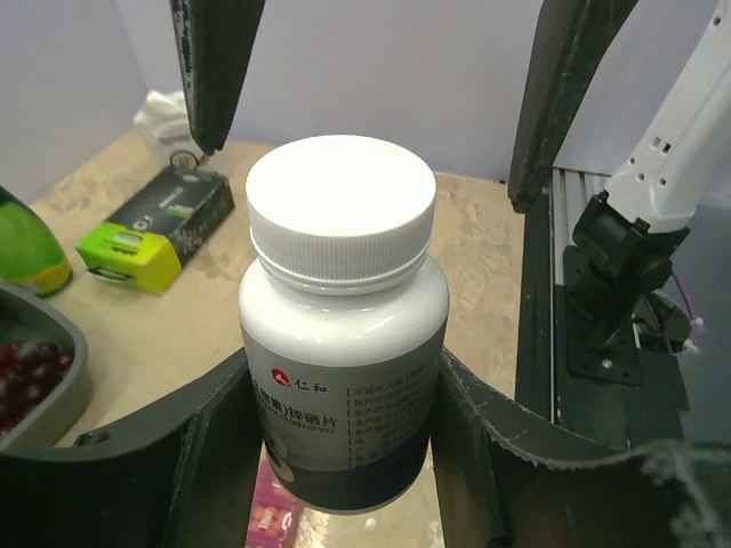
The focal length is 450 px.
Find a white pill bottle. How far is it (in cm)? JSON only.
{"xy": [344, 296], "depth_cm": 8.8}
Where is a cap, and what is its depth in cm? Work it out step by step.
Pixel: (340, 204)
Edges: (249, 211), (433, 211)
Span in the image = 433 - 249 = 184 px
Actual span: about 3.5 cm
Distance from the camera = focal length * actual span / span in the image = 450 * 3.5 / 184 = 8.6 cm
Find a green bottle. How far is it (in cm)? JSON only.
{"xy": [34, 263], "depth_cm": 48.9}
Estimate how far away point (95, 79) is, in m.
0.713
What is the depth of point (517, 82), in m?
0.635
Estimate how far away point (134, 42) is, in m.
0.764
